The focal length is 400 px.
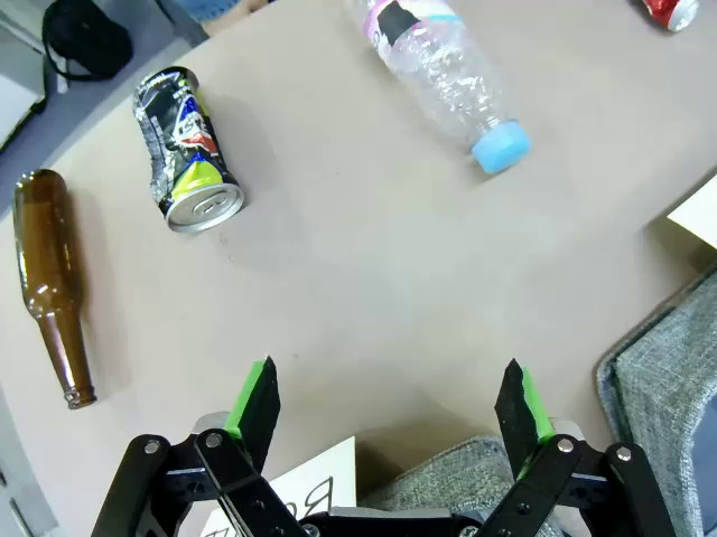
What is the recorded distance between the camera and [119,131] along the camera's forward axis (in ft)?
0.963

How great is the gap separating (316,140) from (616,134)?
8.28 inches

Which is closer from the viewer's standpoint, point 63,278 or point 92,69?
point 63,278

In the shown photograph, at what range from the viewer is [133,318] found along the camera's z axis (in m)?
0.275

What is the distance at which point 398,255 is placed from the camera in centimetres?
24.7

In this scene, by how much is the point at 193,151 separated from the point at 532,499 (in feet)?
0.838

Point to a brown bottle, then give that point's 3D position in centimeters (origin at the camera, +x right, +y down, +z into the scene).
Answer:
(50, 281), at (-25.3, -0.6, 25.5)

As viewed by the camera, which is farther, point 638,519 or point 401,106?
point 401,106

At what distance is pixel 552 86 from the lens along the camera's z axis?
0.240 metres

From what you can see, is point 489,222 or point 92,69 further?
point 92,69

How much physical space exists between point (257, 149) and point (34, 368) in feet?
0.994

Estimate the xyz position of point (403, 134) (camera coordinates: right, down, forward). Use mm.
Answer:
(24, -101, 253)

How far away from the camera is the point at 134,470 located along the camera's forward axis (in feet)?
0.252

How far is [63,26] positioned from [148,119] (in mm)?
1440

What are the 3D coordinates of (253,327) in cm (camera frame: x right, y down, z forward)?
(-7.4, 2.6, 25.8)

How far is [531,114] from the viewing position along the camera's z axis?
24.1cm

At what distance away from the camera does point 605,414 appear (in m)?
0.215

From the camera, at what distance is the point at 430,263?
24.4 centimetres
